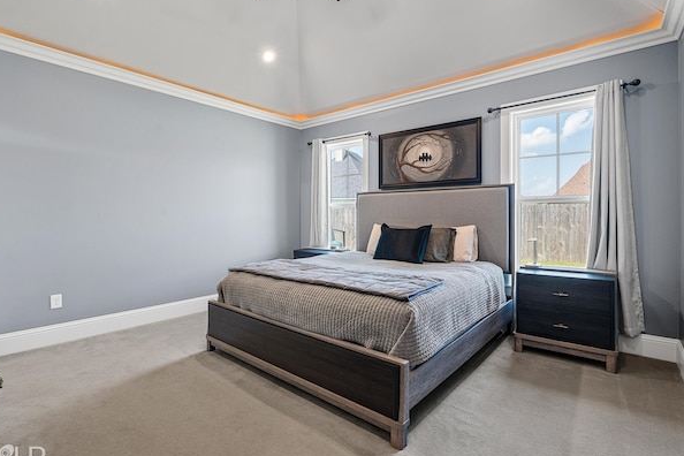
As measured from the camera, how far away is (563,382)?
246cm

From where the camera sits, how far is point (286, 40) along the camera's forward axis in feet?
13.2

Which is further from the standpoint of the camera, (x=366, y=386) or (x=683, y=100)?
(x=683, y=100)

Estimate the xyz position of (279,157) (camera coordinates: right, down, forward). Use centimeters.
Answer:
(-93, -105, 521)

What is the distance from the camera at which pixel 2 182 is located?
2.86 meters

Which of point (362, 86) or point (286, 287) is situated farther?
point (362, 86)

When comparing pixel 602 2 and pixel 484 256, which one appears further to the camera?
pixel 484 256

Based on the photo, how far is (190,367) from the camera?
2643 mm

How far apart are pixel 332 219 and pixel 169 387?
10.9ft

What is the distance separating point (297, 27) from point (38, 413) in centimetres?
404

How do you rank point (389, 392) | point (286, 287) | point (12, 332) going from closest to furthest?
1. point (389, 392)
2. point (286, 287)
3. point (12, 332)

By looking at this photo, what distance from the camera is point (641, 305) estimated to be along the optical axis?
2.89m

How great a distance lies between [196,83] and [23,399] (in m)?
3.36

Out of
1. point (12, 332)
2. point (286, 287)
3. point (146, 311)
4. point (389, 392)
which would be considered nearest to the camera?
point (389, 392)

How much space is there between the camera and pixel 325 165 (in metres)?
5.19

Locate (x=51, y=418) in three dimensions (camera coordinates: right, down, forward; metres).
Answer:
(-1.65, 1.08, 1.96)

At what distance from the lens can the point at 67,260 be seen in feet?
10.5

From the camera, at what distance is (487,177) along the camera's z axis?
12.3 ft

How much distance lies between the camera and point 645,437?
186 cm

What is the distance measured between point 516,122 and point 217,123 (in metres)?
3.44

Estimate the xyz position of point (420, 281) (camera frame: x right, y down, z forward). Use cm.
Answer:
(51, 35, 231)

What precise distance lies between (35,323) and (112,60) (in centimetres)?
256

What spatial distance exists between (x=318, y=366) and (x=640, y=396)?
6.73 feet
